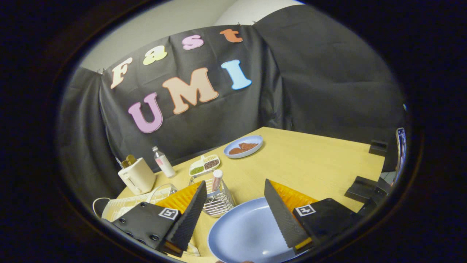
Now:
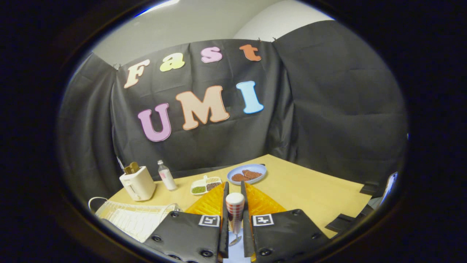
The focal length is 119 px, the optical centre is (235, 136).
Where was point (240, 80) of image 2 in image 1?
[224, 60]
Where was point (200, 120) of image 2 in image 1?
[190, 102]
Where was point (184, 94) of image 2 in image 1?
[170, 80]
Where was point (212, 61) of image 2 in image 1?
[194, 47]
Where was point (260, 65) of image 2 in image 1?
[243, 45]
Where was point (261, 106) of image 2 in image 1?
[249, 81]
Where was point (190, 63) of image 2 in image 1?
[173, 52]
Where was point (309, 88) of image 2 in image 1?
[295, 61]
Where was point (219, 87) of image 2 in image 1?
[205, 69]
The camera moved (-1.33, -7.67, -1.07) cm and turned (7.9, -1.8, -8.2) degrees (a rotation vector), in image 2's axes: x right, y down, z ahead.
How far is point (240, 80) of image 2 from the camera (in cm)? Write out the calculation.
In image 1: (224, 60)
Lens distortion: too large to triangulate
Depth by eye ≈ 94.5 cm
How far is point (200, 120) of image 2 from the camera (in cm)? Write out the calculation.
In image 1: (190, 102)
Lens distortion: too large to triangulate
Depth by eye ≈ 90.0 cm
